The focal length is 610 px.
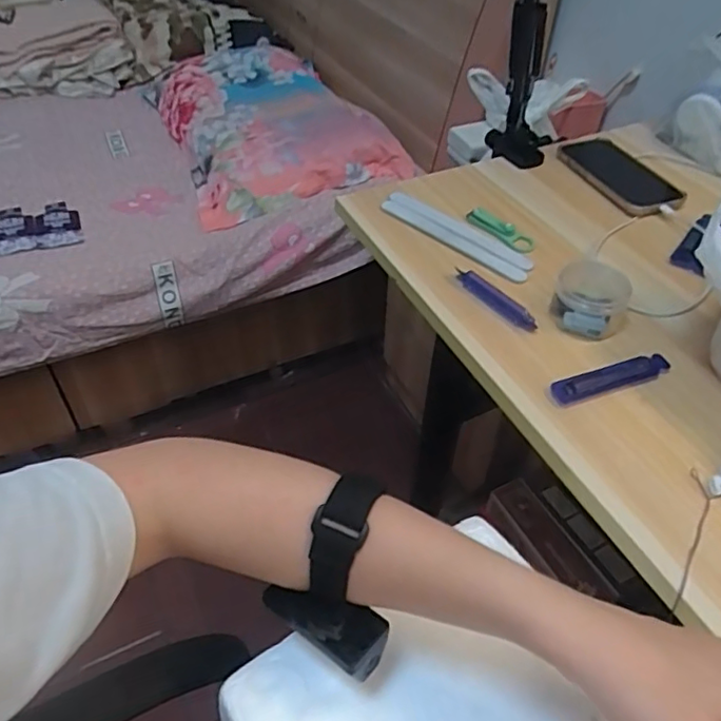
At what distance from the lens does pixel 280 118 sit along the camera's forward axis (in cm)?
126.6

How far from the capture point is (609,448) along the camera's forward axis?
1.434 feet

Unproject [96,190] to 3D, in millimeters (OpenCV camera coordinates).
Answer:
(-520, -336, 1196)

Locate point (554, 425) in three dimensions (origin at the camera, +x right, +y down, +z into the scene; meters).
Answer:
(0.142, 0.047, 0.448)

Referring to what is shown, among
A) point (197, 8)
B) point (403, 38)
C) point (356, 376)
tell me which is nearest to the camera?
point (403, 38)

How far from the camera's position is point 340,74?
1.47m

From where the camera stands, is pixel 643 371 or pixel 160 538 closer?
pixel 160 538

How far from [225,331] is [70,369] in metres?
0.28

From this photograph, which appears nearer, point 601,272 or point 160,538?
point 160,538

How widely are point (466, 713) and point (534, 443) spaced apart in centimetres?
18.1

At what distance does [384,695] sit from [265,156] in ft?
3.31

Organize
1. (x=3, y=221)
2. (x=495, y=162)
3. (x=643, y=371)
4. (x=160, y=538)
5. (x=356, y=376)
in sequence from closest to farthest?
1. (x=160, y=538)
2. (x=643, y=371)
3. (x=495, y=162)
4. (x=3, y=221)
5. (x=356, y=376)

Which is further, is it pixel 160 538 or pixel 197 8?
pixel 197 8

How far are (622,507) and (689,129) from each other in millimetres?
529

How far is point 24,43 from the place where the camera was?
4.588 feet

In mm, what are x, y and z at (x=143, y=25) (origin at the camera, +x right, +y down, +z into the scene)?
(-560, -866, 1556)

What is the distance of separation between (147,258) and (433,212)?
594 mm

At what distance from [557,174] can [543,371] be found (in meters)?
0.32

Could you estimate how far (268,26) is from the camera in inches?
64.39

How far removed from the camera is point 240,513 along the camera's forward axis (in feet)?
1.02

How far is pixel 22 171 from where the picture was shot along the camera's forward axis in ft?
3.92

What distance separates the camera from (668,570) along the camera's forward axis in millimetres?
376

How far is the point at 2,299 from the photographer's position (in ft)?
3.12
